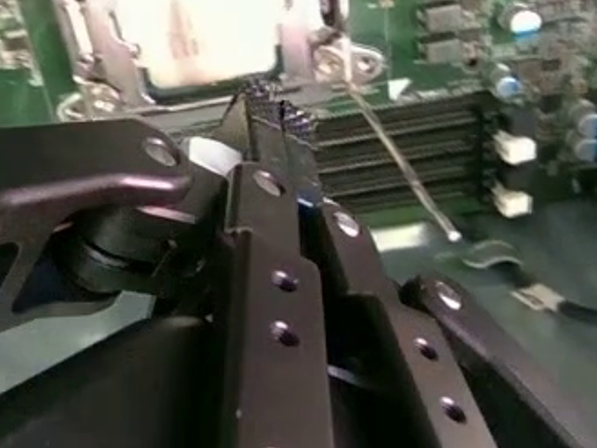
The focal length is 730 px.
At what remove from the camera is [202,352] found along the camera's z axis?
8.4 cm

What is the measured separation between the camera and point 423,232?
26.2 centimetres

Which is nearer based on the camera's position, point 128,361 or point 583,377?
point 128,361

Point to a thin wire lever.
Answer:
(401, 159)

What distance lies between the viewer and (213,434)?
0.221ft

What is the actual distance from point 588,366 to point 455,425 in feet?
0.455

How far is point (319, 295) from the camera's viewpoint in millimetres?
96

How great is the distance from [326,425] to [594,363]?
0.157 meters

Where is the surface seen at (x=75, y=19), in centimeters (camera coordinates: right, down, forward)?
(-6.4, -5.9, 20.0)

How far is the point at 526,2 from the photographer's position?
21.8cm

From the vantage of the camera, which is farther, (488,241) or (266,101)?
(488,241)

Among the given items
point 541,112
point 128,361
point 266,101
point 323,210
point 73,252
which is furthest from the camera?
point 541,112

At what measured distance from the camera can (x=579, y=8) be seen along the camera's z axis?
222 mm

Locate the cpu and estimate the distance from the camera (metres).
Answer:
[192, 6], 0.200 metres

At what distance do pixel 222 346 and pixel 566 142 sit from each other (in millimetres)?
199

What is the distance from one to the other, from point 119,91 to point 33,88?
0.028 meters

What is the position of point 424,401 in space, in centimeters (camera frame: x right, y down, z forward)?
(1.4, 2.0, 8.5)

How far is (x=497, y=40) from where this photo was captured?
225 millimetres

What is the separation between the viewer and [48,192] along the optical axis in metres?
0.088
